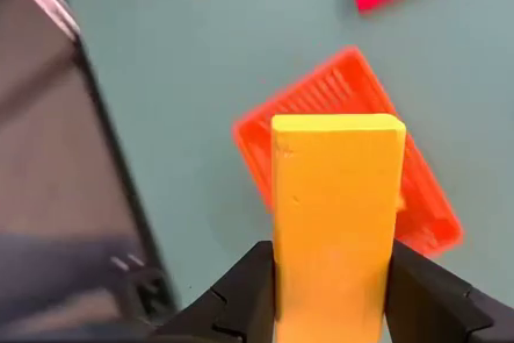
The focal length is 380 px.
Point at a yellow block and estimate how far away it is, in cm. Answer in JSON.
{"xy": [338, 157], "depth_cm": 8.1}
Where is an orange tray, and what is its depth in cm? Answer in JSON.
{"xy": [340, 90], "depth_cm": 29.8}
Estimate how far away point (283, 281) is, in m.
0.093
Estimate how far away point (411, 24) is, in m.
0.308
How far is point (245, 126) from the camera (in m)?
0.292
